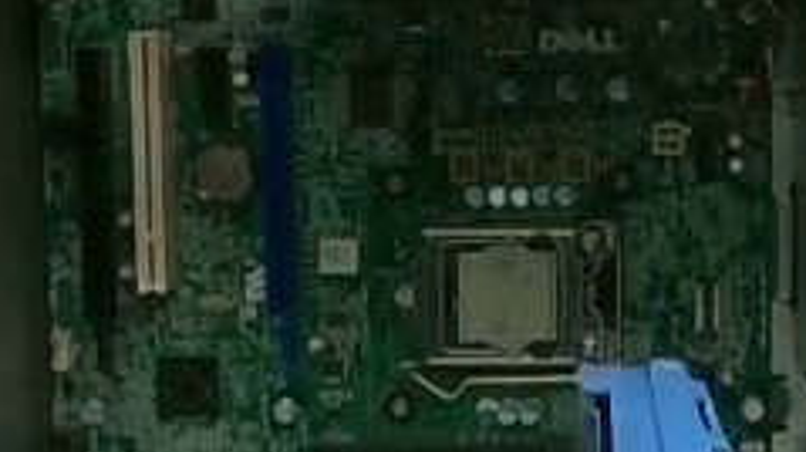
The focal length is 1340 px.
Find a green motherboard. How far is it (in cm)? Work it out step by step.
Pixel: (362, 200)
Edge pixels: (53, 284), (775, 271)
Size in pixels = √((775 − 53)² + (284 − 271)²) = 722 px
Physical size ≈ 24.4 cm
Distance from the camera = focal length × physical size ÷ size in pixels = 1340 × 24.4 ÷ 722 = 45.3 cm
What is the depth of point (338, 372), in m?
0.450
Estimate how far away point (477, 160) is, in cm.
43.8
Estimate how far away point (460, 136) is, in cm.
44.4
